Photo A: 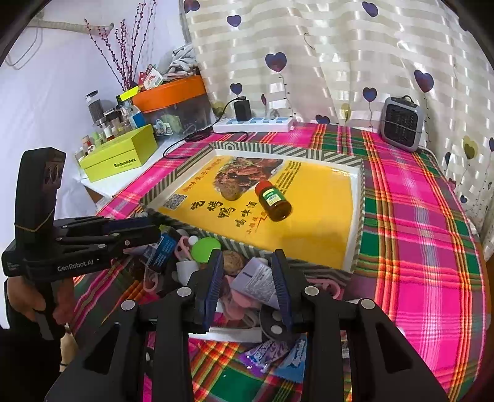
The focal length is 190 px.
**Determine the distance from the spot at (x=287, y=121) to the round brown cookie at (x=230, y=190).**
Roughly 35.4 centimeters in a straight line.

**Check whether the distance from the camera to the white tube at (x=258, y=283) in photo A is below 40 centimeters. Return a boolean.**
true

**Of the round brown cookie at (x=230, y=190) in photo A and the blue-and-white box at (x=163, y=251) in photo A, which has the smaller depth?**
I'd say the blue-and-white box.

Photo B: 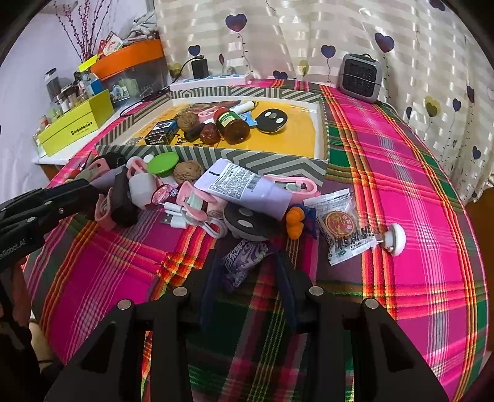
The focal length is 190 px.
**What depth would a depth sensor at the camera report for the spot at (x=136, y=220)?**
15.5 centimeters.

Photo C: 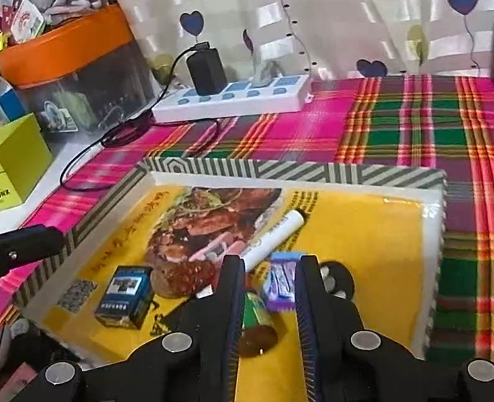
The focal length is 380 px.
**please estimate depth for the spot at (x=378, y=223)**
Roughly 29.4 centimeters.

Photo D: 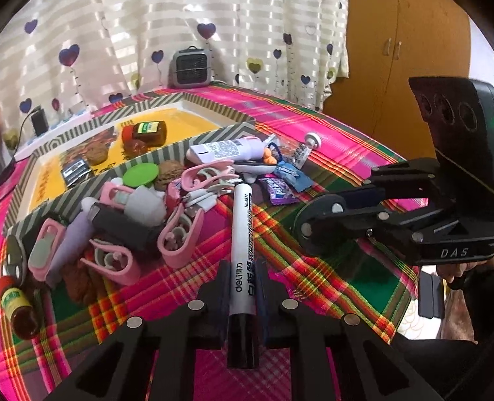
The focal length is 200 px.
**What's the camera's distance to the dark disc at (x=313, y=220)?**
Roughly 12.9 centimeters.

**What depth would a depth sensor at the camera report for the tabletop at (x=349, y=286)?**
Somewhere near 12.0 centimeters.

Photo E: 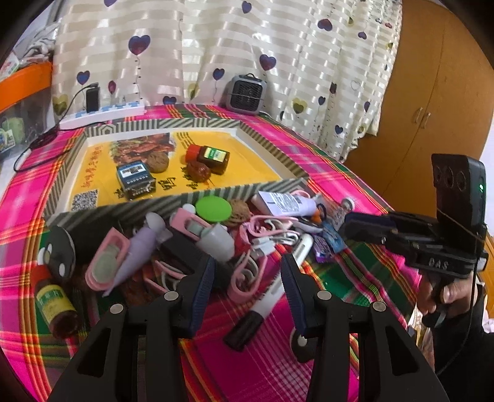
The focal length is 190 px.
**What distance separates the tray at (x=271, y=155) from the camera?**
Its depth is about 31.5 centimeters.

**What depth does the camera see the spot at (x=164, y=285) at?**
I'd say 12.0 centimeters.

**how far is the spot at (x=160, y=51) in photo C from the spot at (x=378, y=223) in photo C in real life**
About 51.7 centimeters apart.

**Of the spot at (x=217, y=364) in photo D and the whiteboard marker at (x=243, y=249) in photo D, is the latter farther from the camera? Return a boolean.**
true

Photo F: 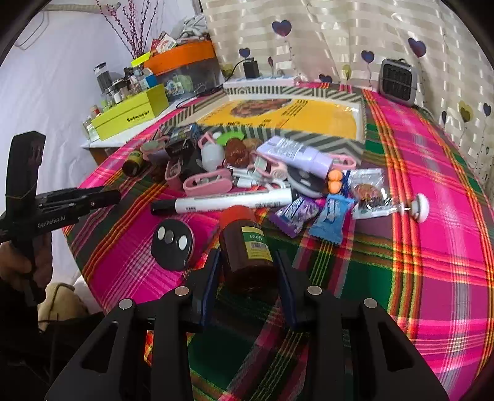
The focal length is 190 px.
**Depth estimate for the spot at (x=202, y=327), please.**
6.4 centimeters, roughly.

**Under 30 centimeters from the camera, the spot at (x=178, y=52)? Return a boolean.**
false

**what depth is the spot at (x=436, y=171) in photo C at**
27.7 centimeters from the camera.

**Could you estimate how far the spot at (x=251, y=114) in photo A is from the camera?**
Its depth is about 57.1 centimeters.

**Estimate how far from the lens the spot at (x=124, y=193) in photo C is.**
Roughly 41.0 centimeters.

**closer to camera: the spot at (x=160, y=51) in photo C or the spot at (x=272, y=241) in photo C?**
The spot at (x=272, y=241) in photo C, it seems.

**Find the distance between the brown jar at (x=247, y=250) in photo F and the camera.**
Somewhere near 10.3 centimeters.

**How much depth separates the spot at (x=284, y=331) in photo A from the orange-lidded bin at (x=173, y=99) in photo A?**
It's 37.8 centimeters farther away.

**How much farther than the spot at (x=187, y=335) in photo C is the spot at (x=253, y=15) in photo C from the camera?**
45.9 centimeters, approximately.

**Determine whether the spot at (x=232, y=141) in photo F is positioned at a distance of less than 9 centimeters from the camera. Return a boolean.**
false

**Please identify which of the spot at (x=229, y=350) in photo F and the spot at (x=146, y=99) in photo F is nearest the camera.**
The spot at (x=229, y=350) in photo F is closer.

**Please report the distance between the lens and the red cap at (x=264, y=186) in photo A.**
Somewhere near 25.2 centimeters.

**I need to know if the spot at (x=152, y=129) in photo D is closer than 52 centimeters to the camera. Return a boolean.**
true

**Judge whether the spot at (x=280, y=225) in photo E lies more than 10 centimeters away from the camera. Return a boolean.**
true

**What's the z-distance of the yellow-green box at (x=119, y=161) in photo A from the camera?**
49.0 centimeters.

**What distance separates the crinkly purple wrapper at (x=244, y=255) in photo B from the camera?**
Around 11.9 centimeters.

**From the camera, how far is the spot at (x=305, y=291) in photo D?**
It's roughly 11.8 centimeters from the lens.

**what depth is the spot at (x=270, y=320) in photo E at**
Maybe 13.3 centimeters.

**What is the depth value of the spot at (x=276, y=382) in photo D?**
Its depth is about 7.5 centimeters.

